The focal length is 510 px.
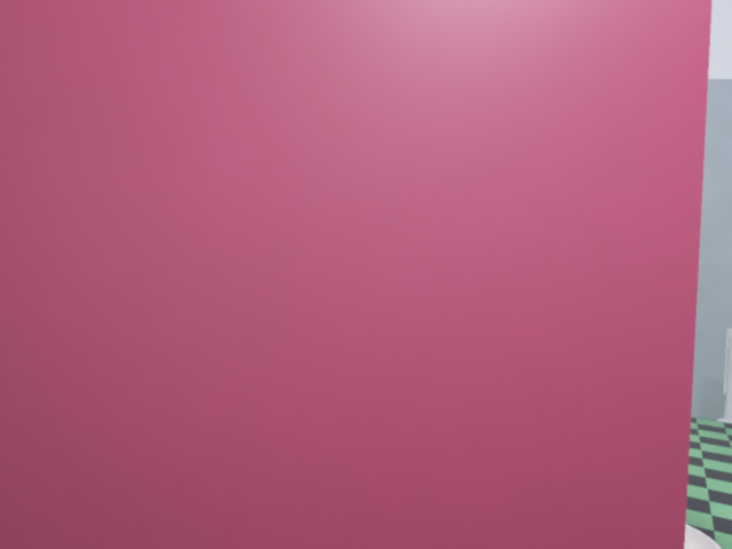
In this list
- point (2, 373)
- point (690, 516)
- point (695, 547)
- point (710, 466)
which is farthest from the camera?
point (710, 466)

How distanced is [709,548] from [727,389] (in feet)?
6.944

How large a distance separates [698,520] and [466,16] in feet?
2.168

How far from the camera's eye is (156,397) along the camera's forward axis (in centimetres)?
20.0

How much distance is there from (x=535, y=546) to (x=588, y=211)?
0.147m

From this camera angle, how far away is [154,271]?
19.8 cm

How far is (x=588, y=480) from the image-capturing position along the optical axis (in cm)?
22.5

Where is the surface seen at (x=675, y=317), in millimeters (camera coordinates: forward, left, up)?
(228, -138, -19)

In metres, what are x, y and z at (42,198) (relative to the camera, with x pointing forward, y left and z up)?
(0.192, 0.121, 0.029)

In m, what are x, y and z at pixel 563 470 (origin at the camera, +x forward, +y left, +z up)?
(0.223, -0.086, -0.085)

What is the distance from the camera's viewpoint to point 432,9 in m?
0.210

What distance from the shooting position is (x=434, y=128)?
0.211 metres

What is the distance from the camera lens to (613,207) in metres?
0.223

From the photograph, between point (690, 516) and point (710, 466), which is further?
point (710, 466)

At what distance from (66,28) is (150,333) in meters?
0.119

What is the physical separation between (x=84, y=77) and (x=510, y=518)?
0.247m

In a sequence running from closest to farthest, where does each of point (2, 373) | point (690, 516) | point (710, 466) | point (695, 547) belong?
point (2, 373) < point (695, 547) < point (690, 516) < point (710, 466)

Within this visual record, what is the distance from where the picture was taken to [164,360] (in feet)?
0.655

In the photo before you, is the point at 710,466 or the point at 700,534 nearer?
the point at 700,534

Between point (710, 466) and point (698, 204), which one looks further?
point (710, 466)

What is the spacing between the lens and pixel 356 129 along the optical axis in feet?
0.680

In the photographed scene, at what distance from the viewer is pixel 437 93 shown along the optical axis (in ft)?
0.693

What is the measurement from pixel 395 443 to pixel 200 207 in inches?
4.86
